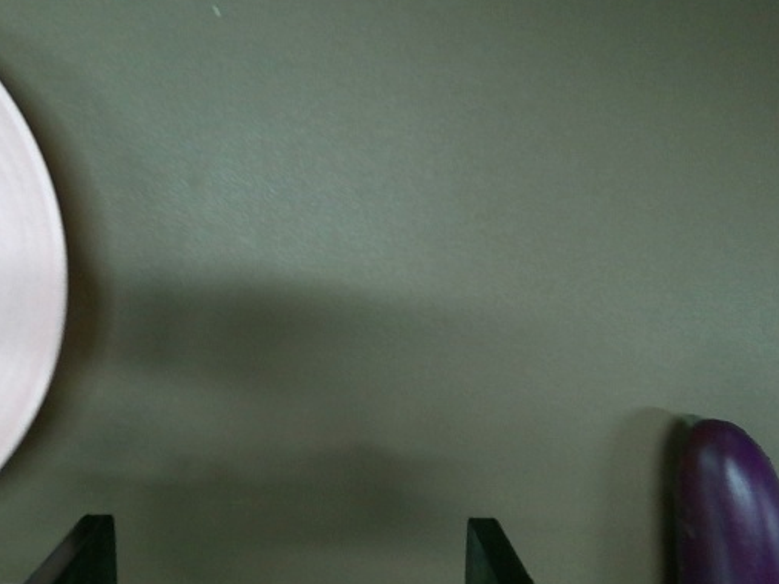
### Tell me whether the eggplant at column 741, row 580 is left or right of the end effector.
Right

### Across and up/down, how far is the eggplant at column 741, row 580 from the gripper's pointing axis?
Right by 159 millimetres, down by 42 millimetres

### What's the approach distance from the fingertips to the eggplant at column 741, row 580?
46 millimetres

